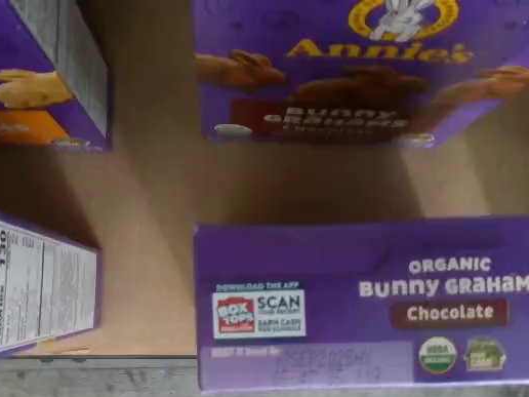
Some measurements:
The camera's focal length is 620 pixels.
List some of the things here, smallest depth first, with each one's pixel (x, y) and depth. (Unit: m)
- purple cracker box: [429, 302]; 0.165 m
- purple cracker box: [416, 73]; 0.248 m

